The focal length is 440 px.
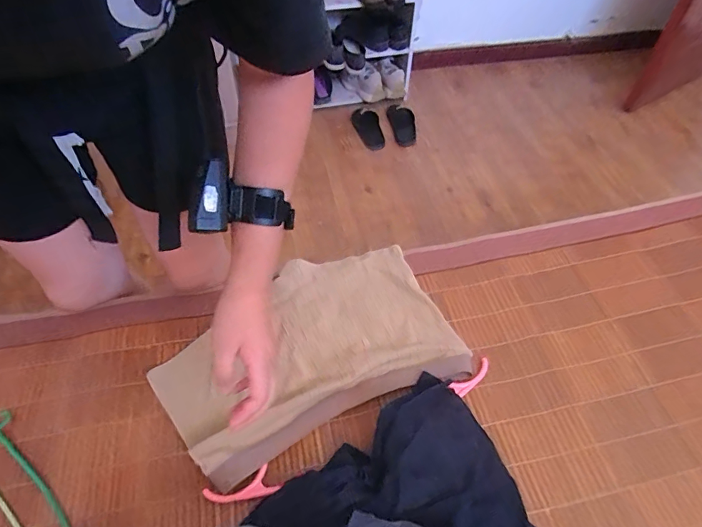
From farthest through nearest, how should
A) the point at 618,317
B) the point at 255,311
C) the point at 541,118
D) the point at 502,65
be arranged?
the point at 502,65 → the point at 541,118 → the point at 618,317 → the point at 255,311

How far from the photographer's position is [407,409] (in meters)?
0.544

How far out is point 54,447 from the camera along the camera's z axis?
1.868 ft

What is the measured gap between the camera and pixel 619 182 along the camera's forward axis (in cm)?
171.1

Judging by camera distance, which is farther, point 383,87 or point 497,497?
point 383,87

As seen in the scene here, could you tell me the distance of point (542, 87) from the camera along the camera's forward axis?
6.734 feet

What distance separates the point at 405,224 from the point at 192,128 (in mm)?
1051

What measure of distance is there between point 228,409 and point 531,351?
17.64 inches

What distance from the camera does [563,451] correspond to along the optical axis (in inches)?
22.74

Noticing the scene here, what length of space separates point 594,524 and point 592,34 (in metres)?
2.258

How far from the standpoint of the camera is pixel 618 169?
1.750 meters

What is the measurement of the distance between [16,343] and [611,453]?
868 millimetres

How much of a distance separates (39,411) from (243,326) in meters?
0.390

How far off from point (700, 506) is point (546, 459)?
18.3 cm

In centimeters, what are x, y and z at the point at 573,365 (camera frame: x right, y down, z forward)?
(32.6, 15.0, 64.5)

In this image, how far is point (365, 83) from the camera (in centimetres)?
189.7

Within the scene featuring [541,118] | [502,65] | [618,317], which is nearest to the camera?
[618,317]

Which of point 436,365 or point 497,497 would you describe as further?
point 436,365

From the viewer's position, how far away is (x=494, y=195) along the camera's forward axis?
1607mm

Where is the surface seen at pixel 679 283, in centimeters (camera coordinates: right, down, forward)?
(52.9, 3.3, 70.7)

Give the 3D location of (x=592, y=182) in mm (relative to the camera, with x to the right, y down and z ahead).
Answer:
(921, -308, 1676)

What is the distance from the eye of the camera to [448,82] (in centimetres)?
207.8

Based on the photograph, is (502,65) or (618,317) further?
(502,65)
